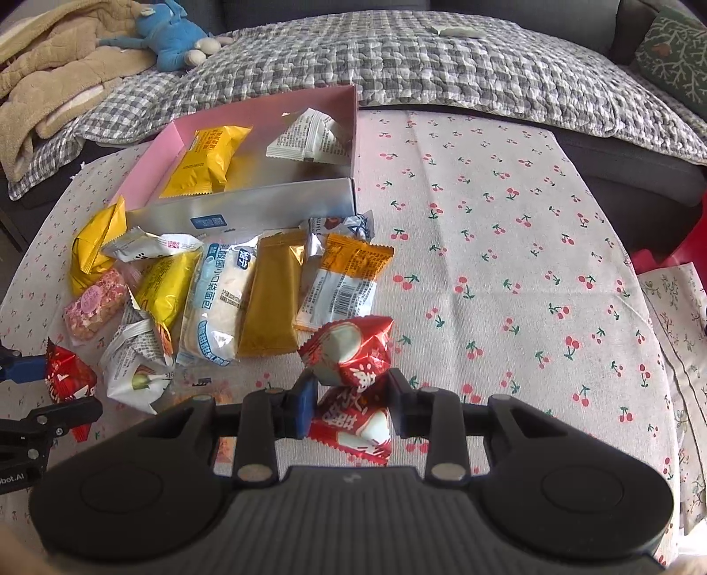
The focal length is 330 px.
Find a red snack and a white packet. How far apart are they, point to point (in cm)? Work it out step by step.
Red snack: at (347, 352), depth ≈ 12.2 cm
White packet: at (136, 244), depth ≈ 20.7 cm
Offset in the image plane ≈ 17.2 cm
Depth offset = 20.7 − 12.2 = 8.5 cm
Straight-line distance = √(offset in the image plane² + depth offset²) = √(17.2² + 8.5²) = 19.2 cm
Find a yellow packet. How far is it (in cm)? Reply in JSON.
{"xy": [202, 168], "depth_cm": 27.2}
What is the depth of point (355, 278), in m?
0.215
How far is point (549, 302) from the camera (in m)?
0.209
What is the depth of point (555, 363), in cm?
18.5
